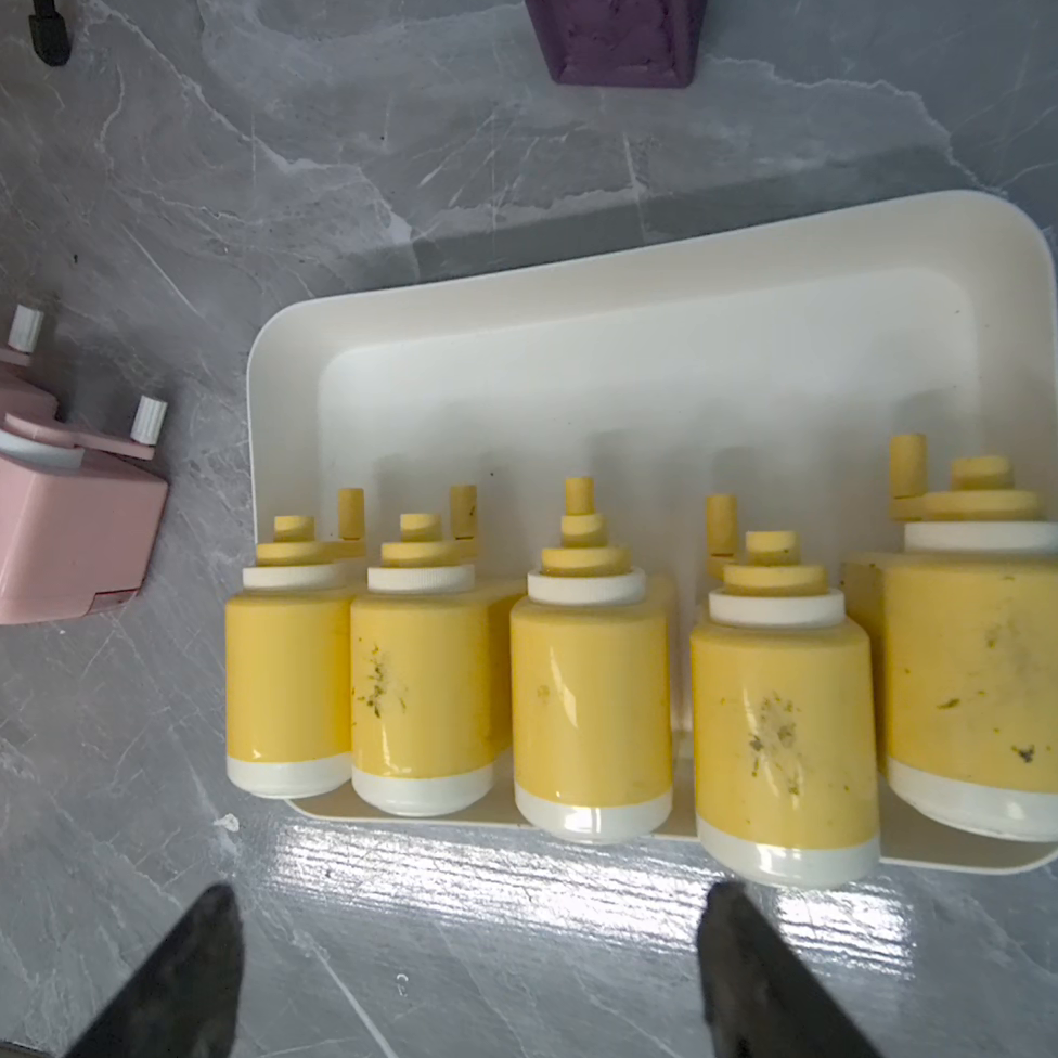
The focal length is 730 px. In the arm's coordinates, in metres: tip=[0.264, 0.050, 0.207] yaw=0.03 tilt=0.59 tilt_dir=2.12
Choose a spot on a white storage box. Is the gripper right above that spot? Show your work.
White storage box: pixel (637, 325)
Spot straight below the gripper: (604, 724)
Offset right in the image ≈ 0.001 m
Offset up in the image ≈ 0.124 m
Image right, in the arm's axes = (cos(yaw), sin(yaw)) = (cos(0.03), sin(0.03)) = (1.000, 0.030)
Image up, in the arm's axes = (-sin(yaw), cos(yaw)) = (-0.030, 1.000)
Move = offset right × image right + offset up × image up = 0.001 × (1.000, 0.030) + 0.124 × (-0.030, 1.000) = (-0.003, 0.124) m
New position = tip + move = (0.264, 0.050) + (-0.003, 0.124) = (0.261, 0.174) m
Length of the move = √((-0.003)² + 0.124²) = 0.124 m
Lined up (within 0.02 m)? 0.124 ≥ 0.02, so no
